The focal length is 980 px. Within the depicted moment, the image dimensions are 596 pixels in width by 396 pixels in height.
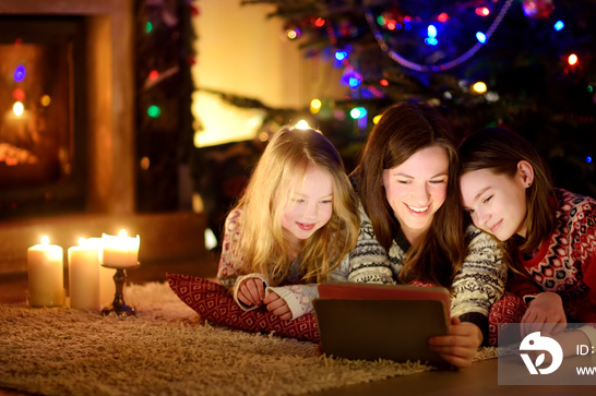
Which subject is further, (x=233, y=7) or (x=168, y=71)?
(x=233, y=7)

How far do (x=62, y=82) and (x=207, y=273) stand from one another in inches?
45.1

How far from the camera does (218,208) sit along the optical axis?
4.51m

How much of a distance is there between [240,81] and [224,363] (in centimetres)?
343

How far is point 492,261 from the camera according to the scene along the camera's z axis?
96.6 inches

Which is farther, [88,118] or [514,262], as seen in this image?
[88,118]

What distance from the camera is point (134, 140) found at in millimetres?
4223

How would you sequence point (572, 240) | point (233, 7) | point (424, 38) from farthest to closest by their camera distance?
point (233, 7), point (424, 38), point (572, 240)

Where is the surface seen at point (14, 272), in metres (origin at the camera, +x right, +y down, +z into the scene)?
(-1.08, 0.28, 3.80)

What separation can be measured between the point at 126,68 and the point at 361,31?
3.30ft

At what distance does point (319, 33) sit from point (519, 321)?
2.03 m

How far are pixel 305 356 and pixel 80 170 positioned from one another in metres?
2.29

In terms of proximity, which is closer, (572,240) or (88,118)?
(572,240)

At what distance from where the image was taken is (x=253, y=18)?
542cm

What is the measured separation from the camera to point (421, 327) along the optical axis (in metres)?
2.09

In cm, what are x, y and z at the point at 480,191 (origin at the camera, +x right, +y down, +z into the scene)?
(45, -2, 241)

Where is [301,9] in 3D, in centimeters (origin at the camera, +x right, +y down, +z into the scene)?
(2, -77, 402)

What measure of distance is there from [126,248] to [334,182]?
613mm

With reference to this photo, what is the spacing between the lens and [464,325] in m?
2.13

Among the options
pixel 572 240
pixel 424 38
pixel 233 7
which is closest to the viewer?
pixel 572 240

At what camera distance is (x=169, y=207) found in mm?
4377

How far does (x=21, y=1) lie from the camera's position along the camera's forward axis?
152 inches

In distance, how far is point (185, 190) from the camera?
4430 millimetres
